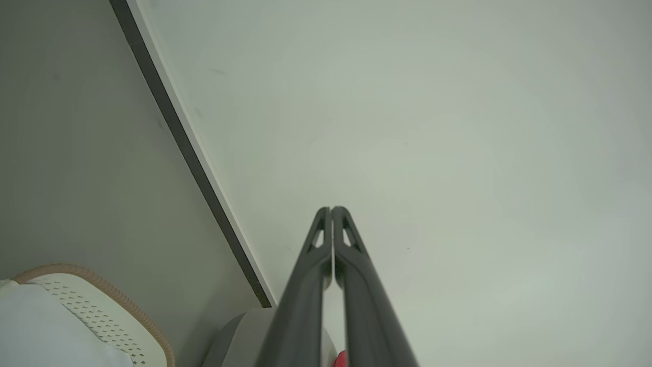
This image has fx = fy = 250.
<question>Pixel [126, 33] vs pixel [293, 237]: is the first one nearer the camera?
[A] No
[B] Yes</question>
<answer>B</answer>
<question>Pixel [539, 336] vs pixel [498, 232]: is the first one nearer the camera?
[A] Yes
[B] No</question>
<answer>B</answer>
<question>Pixel [537, 320] vs pixel [211, 34]: is the first one nearer the camera?
[A] Yes
[B] No</question>
<answer>B</answer>
<question>Can you estimate how far pixel [211, 34] is from pixel [293, 237]?
[A] 101.9 cm
[B] 58.7 cm
[C] 33.8 cm</question>
<answer>B</answer>
<question>Looking at this photo, what's the depth of pixel [279, 129]?
[A] 63.9 cm
[B] 93.6 cm</question>
<answer>A</answer>
